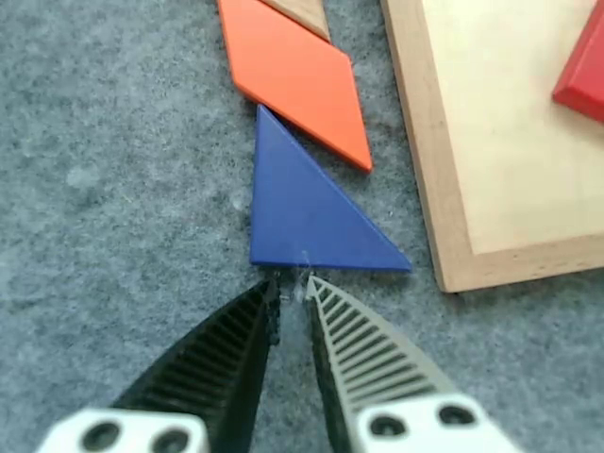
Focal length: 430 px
How long would a straight line from the point at 72,440 to the orange parallelogram at pixel 293,71 be?
A: 0.10 meters B: 0.07 meters
Answer: A
How long would a straight line from the point at 590,227 to the dark blue triangle at pixel 303,216 be?
A: 0.36 meters B: 0.08 meters C: 0.04 meters D: 0.17 meters
Answer: B
How long would a straight line from the point at 197,346 to the point at 64,16 be?
A: 0.35 meters B: 0.12 meters C: 0.20 meters D: 0.59 meters
Answer: B
How long would a straight line from the point at 524,26 to the point at 273,179 be?
A: 0.36 meters B: 0.09 meters C: 0.18 meters D: 0.73 meters
Answer: B
How far does the camera sit from the orange parallelogram at pixel 293,71?
A: 0.13 meters B: 0.07 meters
Answer: A
The point at 72,440 and the dark blue triangle at pixel 303,216: which one is nearer to the camera?
A: the point at 72,440 B: the dark blue triangle at pixel 303,216
Answer: A
If I'm looking through this camera, how far away is the point at 590,227?
A: 0.12 meters B: 0.20 meters
Answer: A
